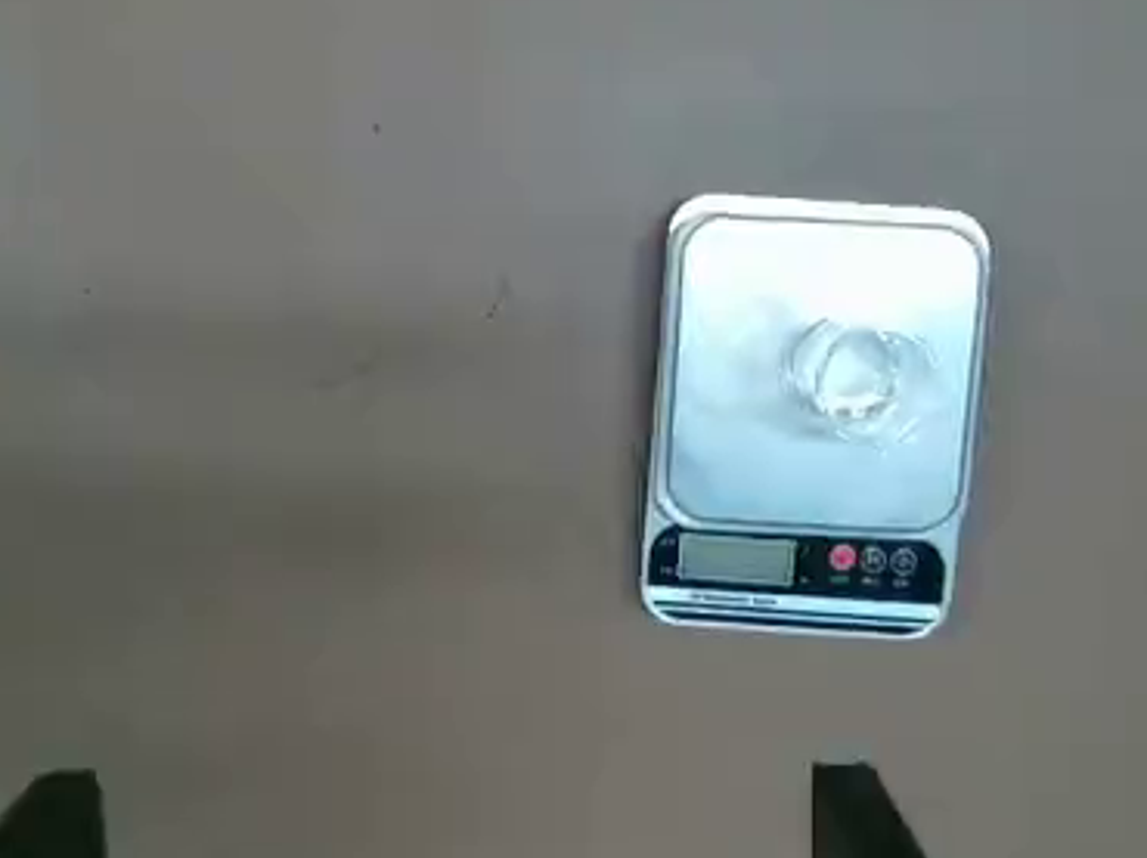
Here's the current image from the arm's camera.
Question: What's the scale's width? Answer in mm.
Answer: Approximately 145 millimetres

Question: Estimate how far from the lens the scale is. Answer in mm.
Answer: Approximately 535 millimetres

